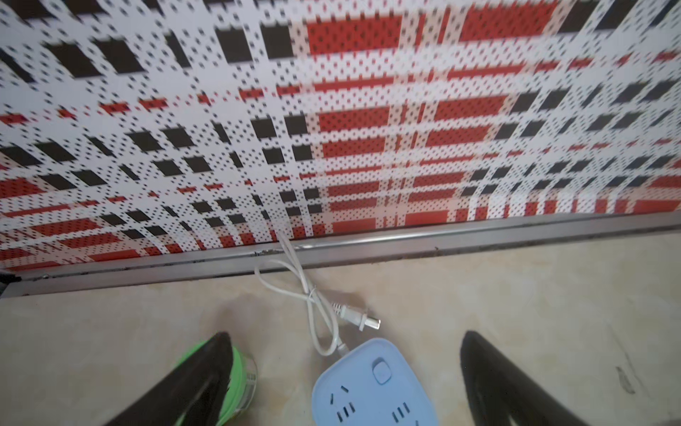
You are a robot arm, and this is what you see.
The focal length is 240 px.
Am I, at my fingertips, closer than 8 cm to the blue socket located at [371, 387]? No.
